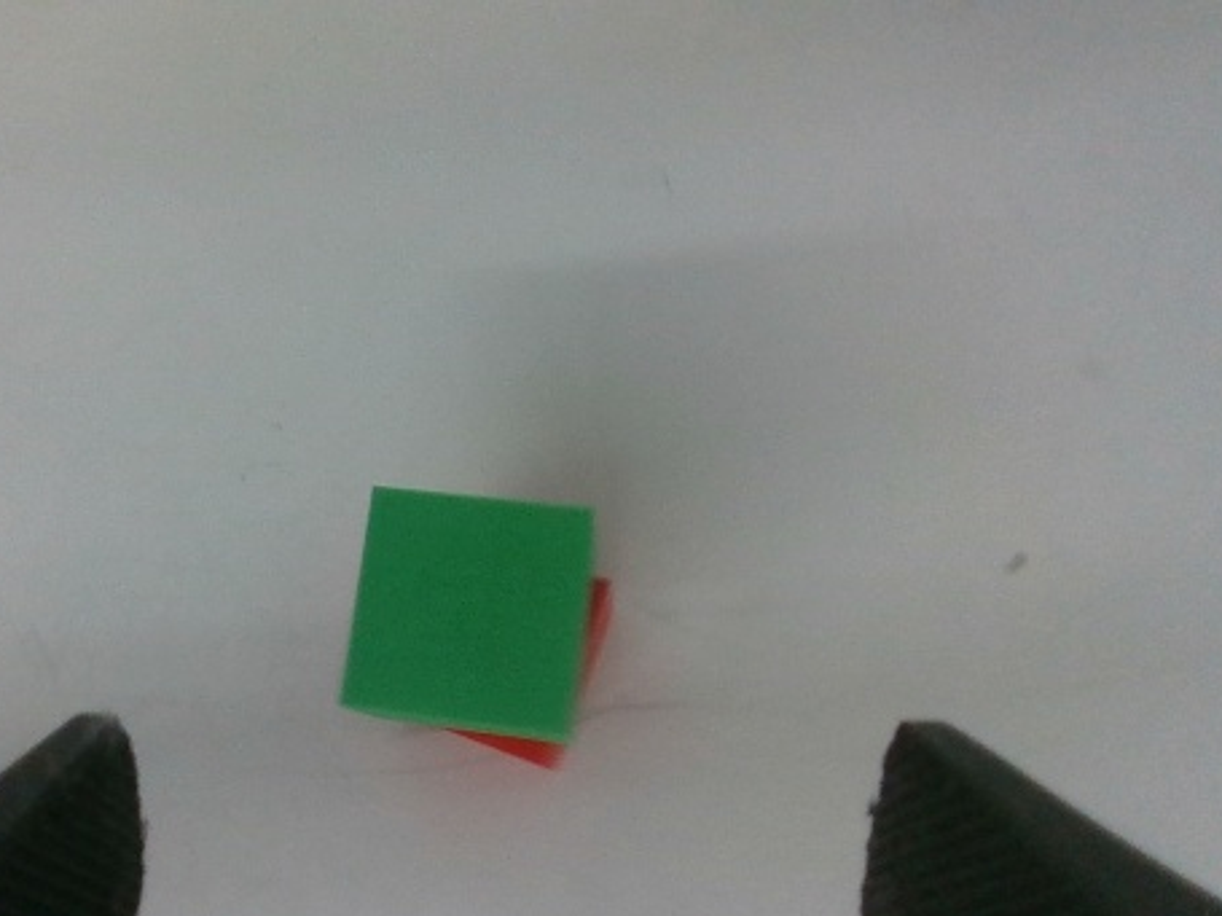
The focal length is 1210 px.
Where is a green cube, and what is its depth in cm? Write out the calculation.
Position in the image: (474, 581)
Edge pixels: (455, 726), (485, 497)
Apparent span = sqrt((485 - 455)^2 + (726 - 497)^2) = 231 px
Real span ≈ 5.1 cm
Distance = focal length * real span / apparent span = 1210 * 5.1 / 231 = 26.7 cm
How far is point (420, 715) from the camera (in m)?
0.264
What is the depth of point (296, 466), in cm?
38.9
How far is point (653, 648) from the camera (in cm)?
36.3
